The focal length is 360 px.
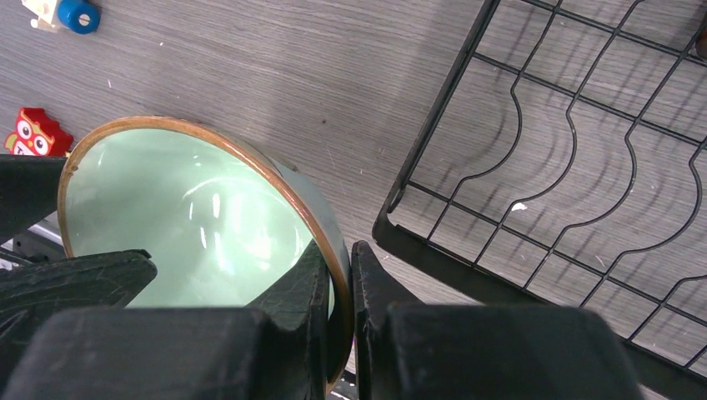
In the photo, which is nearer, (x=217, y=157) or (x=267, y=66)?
(x=217, y=157)

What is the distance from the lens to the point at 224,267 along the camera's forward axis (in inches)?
6.42

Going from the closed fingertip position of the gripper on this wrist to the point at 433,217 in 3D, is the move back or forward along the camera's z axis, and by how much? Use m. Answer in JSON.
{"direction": "forward", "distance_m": 0.122}

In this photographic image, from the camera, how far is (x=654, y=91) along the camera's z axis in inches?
8.53

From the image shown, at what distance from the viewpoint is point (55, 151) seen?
347 millimetres

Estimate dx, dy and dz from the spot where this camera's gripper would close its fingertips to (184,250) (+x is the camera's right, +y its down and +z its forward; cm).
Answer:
(-7.0, 0.2, 1.0)

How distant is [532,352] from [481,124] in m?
0.24

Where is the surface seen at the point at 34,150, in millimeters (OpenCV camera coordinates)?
(-306, -53, 347)

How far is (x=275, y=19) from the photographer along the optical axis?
0.27 meters

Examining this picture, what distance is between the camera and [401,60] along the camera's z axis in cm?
25.4

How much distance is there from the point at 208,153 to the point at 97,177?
0.04 m

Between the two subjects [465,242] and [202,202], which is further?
[465,242]

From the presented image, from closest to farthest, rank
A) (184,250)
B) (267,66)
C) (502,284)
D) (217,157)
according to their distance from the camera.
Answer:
1. (217,157)
2. (184,250)
3. (502,284)
4. (267,66)

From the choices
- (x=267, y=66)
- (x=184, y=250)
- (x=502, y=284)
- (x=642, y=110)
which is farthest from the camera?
(x=267, y=66)

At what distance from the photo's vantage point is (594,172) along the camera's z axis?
0.768 feet

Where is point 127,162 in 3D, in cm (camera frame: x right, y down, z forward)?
(-8.1, -1.5, 13.0)

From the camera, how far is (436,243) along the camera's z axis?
10.71 inches

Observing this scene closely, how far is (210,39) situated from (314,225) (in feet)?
0.85

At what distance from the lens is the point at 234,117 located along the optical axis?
30.1 cm

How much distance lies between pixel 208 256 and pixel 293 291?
0.291 ft

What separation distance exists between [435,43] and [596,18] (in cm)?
9.6

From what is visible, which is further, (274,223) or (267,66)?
(267,66)

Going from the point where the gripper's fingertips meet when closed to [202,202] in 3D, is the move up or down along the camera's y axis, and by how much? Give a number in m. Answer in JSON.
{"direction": "up", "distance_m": 0.019}

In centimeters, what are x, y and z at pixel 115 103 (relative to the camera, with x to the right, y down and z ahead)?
(-21.7, -9.4, 33.1)

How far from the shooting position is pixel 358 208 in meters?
0.29

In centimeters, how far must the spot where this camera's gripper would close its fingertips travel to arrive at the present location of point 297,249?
1.9

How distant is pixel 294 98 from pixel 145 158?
0.17 meters
